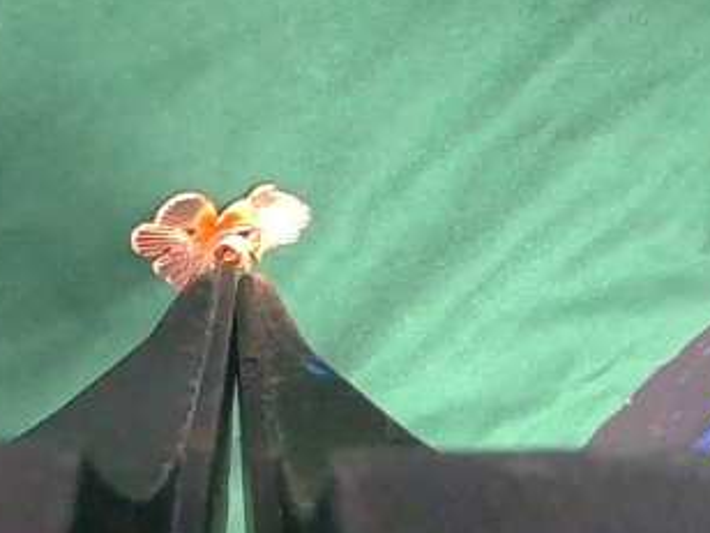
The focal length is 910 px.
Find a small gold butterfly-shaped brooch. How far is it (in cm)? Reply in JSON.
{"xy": [220, 231], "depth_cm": 15.8}
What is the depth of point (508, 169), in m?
0.18
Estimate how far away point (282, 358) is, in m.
0.10
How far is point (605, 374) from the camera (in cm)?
24.0
